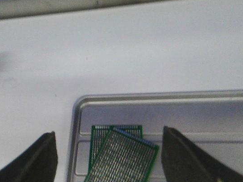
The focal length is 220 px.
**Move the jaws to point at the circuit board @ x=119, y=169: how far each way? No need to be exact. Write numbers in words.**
one centimetre to the right, ten centimetres down

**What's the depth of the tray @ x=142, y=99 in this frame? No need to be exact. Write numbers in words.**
twenty-seven centimetres

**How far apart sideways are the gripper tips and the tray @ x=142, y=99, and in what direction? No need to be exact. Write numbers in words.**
four centimetres to the right

